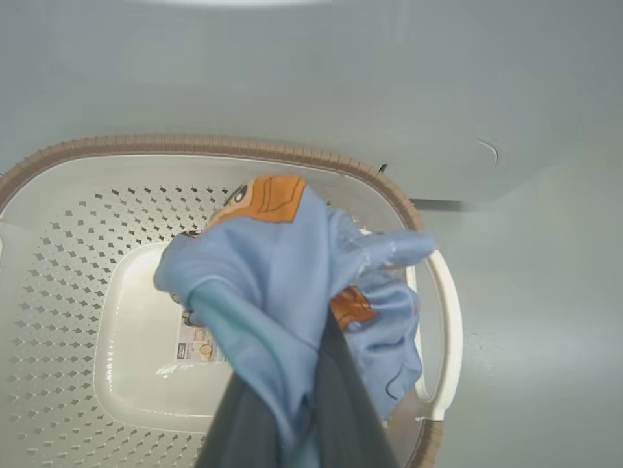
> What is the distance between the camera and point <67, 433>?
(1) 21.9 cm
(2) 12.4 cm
1
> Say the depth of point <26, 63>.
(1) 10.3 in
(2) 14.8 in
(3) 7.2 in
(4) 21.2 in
3
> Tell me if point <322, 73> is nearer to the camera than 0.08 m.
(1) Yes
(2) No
2
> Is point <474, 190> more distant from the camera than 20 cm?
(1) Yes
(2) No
1
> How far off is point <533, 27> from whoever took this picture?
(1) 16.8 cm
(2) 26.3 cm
1
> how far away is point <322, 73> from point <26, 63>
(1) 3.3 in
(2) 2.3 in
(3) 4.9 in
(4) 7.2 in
4
